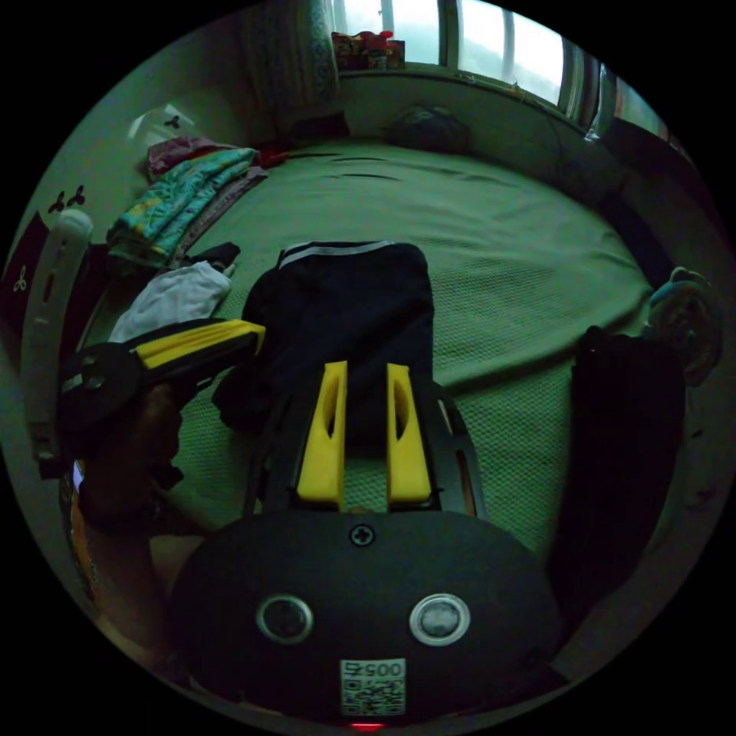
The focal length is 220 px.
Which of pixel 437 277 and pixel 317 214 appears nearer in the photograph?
pixel 437 277

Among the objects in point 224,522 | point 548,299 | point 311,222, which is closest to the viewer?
point 224,522

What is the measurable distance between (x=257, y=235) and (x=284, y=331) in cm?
34.5

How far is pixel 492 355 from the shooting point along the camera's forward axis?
263 millimetres

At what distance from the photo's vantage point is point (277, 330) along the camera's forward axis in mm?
233

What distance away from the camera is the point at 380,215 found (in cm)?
38.5

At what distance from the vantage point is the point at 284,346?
23.4cm

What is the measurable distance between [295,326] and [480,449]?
26.4cm

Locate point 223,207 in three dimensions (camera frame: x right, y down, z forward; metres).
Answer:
(-0.474, -0.537, 0.466)

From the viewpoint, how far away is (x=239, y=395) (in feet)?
0.694

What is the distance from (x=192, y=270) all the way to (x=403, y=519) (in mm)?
475

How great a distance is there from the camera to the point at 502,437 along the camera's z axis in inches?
9.04

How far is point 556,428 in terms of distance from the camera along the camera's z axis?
0.731 feet

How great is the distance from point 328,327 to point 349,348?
3.7 cm

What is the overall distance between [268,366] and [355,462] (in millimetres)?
144

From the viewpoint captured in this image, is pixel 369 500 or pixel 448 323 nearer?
pixel 369 500

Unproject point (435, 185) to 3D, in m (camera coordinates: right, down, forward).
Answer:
(0.187, -0.548, 0.462)

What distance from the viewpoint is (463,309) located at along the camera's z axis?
0.966ft

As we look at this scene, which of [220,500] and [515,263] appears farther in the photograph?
[515,263]

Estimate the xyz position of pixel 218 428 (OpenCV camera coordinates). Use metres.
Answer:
(-0.210, 0.073, 0.246)

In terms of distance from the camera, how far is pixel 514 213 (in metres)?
0.418

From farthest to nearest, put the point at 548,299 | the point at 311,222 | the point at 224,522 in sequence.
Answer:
the point at 311,222 → the point at 548,299 → the point at 224,522

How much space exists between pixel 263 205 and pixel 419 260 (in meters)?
0.531
